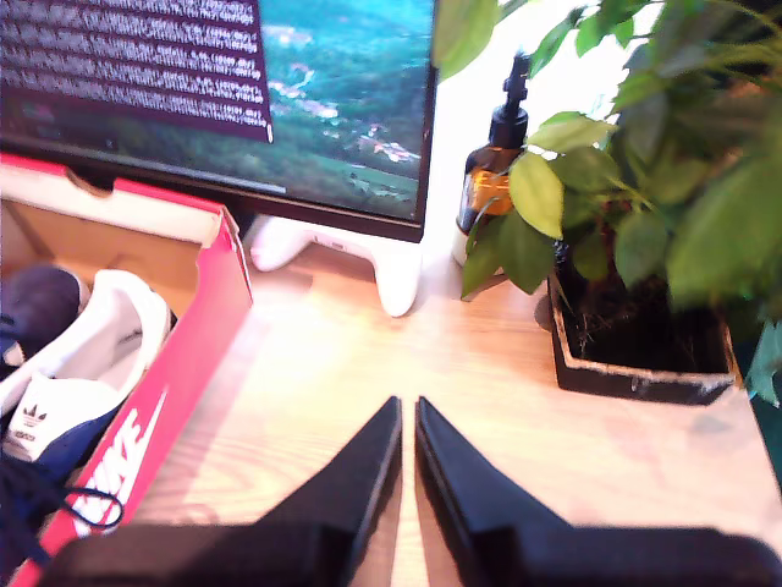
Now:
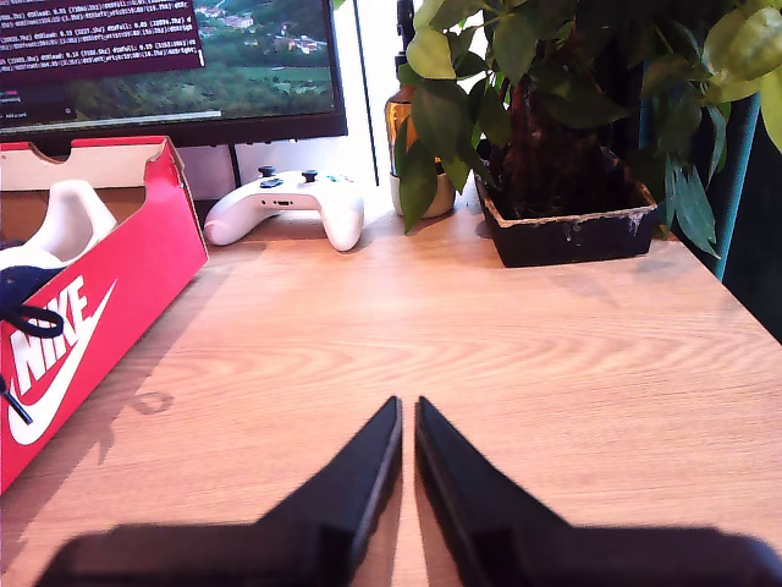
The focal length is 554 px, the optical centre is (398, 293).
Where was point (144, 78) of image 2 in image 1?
[201, 136]
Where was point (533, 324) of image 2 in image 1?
[575, 492]
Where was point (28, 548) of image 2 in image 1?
out of view
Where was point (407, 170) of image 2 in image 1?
[477, 246]
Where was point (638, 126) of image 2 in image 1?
hidden
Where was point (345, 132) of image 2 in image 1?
[419, 240]
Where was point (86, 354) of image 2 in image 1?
[138, 476]
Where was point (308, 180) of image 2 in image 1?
hidden
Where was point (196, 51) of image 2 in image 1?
[264, 125]
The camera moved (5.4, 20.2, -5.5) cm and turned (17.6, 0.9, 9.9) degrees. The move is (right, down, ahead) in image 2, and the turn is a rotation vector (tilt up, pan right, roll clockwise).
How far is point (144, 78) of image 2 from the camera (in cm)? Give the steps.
Same point in image 1: (201, 136)
Lens distortion: small
With the camera's turn undone = (201, 136) rotated by (-17.6, -0.9, -9.9) degrees = (188, 345)
Disparity in y = 345 - 78 = 267 px
Pixels from centre = 345 - 293 = 52 px
Depth = (focal length × move down - pixels from centre × move ahead) / disparity = (554 × 20.2 - 52 × (-5.5)) / 267 = (11190.8 - (-286)) / 267 = 11476.8 / 267 = 43.0 cm
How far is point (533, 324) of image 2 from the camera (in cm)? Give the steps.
Same point in image 1: (575, 492)
Lens distortion: small
With the camera's turn undone = (575, 492) rotated by (-17.6, -0.9, -9.9) degrees = (648, 671)
Disparity in y = 671 - 324 = 347 px
Pixels from centre = 671 - 293 = 378 px
Depth = (focal length × move down - pixels from centre × move ahead) / disparity = (554 × 20.2 - 378 × (-5.5)) / 347 = (11190.8 - (-2079)) / 347 = 13269.8 / 347 = 38.2 cm
